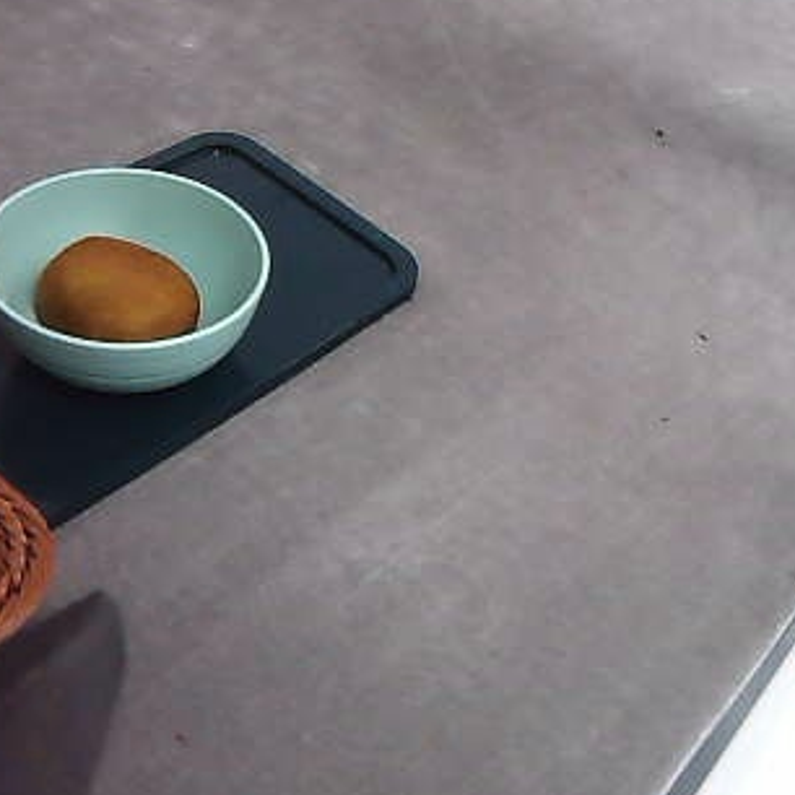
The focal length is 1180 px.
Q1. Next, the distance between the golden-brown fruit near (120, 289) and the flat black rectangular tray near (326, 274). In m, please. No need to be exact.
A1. About 0.13 metres.

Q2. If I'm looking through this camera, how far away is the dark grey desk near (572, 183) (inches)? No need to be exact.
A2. 29 inches.

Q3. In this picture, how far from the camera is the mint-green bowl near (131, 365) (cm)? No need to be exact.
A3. 50 centimetres or so.

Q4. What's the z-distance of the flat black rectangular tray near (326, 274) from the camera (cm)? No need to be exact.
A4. 62 centimetres, roughly.

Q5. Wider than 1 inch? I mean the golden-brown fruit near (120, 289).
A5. Yes

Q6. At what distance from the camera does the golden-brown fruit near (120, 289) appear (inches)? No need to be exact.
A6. Estimated at 20 inches.

